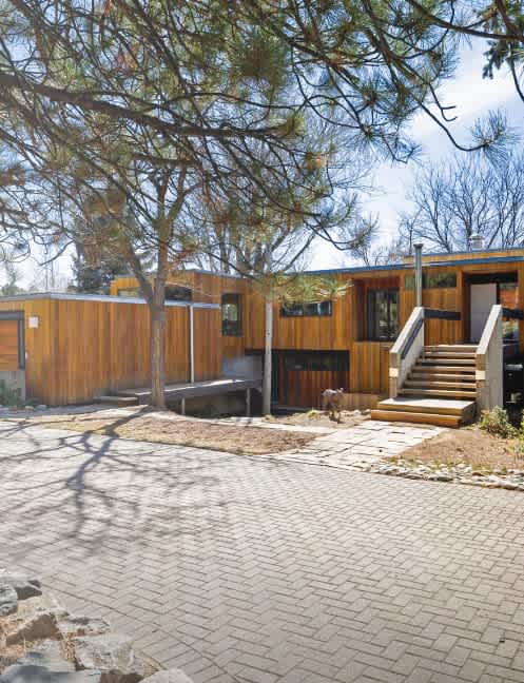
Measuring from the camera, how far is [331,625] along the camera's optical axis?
133 inches

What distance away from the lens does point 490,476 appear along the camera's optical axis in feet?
22.9

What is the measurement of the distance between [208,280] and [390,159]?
15.3 m

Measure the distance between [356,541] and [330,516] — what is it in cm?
68

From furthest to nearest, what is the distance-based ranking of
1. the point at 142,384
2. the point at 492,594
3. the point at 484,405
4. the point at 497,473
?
1. the point at 142,384
2. the point at 484,405
3. the point at 497,473
4. the point at 492,594

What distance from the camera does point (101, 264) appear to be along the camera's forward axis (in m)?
7.01

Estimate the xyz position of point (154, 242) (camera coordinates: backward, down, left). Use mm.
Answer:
(-4703, -765, 835)

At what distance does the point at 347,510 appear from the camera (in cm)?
568

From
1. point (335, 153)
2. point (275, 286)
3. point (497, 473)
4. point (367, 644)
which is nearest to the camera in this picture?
point (367, 644)

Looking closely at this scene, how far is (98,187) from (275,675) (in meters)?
3.77

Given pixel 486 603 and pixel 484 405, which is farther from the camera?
pixel 484 405

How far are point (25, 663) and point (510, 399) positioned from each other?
15.8 meters

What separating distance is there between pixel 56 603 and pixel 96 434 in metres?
6.63

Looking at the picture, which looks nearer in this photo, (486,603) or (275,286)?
(486,603)

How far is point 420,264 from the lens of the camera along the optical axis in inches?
640

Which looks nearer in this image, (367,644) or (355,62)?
(367,644)

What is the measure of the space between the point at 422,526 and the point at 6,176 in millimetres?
4530

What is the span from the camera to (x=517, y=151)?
3.77m

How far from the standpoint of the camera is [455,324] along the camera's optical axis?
16.8 meters

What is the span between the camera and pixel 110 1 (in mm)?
3900

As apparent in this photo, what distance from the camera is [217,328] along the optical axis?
756 inches

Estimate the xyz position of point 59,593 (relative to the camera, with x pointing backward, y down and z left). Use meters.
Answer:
(-3.86, 1.61, 1.29)

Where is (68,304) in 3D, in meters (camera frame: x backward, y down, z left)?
(-14.06, -0.87, 4.50)
